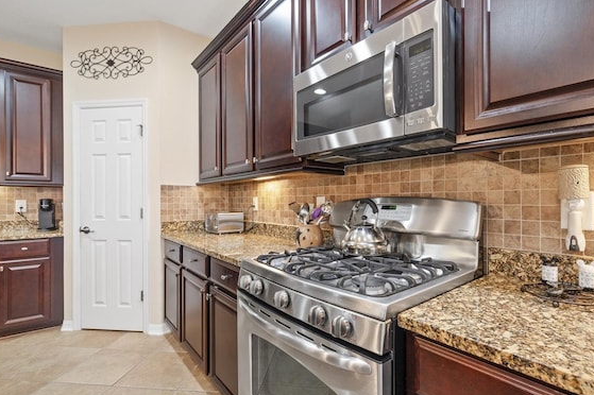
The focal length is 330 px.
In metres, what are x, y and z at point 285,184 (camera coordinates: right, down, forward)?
(-0.08, -0.10, 2.45)

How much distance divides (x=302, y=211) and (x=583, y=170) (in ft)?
4.43

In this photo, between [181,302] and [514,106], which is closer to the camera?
[514,106]

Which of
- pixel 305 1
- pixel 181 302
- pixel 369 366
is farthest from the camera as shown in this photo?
pixel 181 302

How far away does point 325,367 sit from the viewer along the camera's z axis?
101cm

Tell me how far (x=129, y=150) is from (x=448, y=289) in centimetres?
285

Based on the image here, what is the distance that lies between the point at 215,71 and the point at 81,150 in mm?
1426

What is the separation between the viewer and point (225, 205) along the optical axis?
3316 mm

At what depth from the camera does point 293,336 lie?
1147mm

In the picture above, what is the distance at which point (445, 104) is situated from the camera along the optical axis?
1.04 m

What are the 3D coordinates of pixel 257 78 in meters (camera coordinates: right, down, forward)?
(-0.25, -0.76, 2.10)

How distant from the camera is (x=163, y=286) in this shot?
2.96 m

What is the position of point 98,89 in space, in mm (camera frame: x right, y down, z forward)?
(-1763, -959, 3002)

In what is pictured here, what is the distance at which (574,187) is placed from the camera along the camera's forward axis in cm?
101

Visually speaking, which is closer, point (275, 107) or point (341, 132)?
point (341, 132)

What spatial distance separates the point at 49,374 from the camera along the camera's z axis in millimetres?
2279

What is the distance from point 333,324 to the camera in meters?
0.97

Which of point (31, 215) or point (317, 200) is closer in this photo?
point (317, 200)

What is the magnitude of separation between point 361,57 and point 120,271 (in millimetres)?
2777

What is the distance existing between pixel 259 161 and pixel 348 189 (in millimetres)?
586

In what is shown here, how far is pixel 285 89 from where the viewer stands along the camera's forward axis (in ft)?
6.03

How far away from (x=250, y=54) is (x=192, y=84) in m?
1.19

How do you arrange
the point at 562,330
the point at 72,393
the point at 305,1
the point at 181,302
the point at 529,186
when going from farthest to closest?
the point at 181,302 > the point at 72,393 > the point at 305,1 > the point at 529,186 > the point at 562,330
